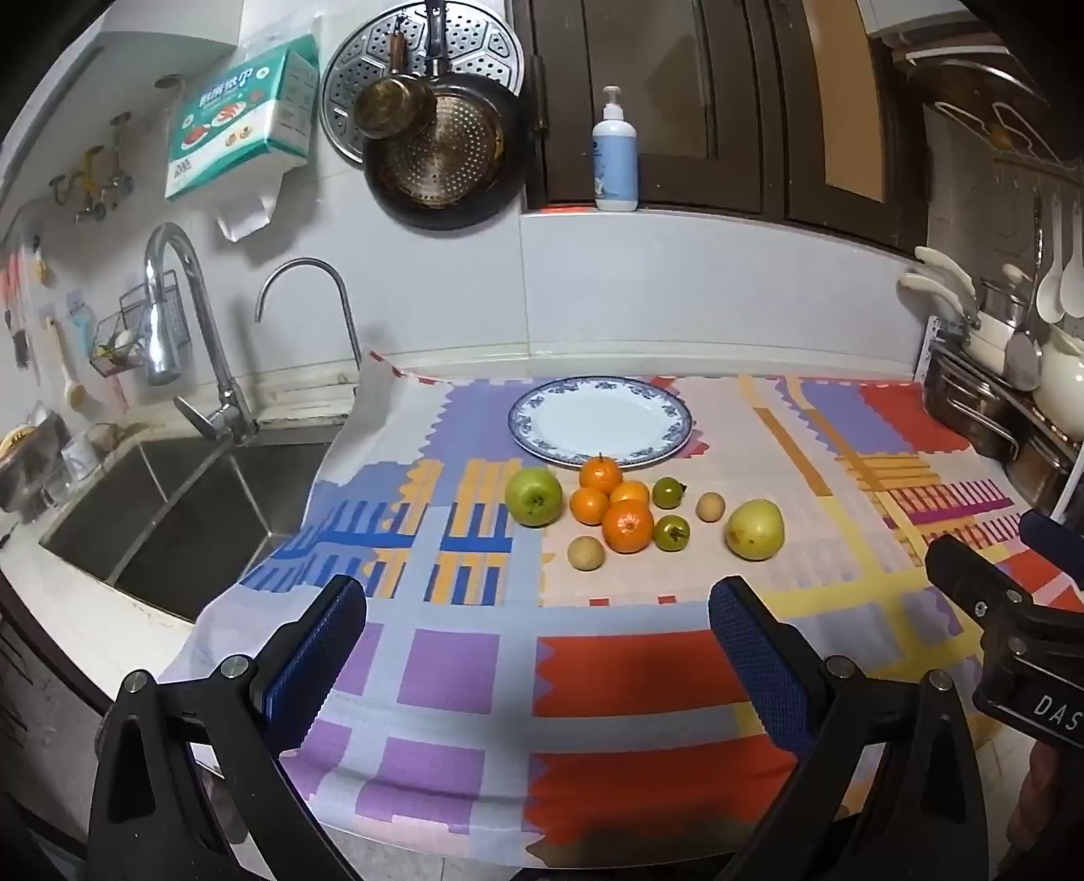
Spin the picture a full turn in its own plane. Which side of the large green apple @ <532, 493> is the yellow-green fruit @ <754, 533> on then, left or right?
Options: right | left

right

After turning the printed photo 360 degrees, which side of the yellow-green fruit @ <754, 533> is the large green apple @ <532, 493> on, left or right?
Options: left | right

left

